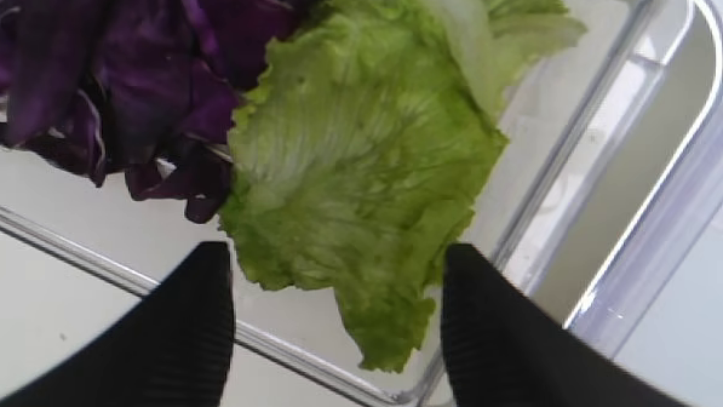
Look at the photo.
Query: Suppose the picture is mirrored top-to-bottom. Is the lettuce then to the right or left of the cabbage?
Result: right
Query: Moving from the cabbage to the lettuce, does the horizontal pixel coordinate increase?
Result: yes
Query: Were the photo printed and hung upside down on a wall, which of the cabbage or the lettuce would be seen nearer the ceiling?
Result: the lettuce
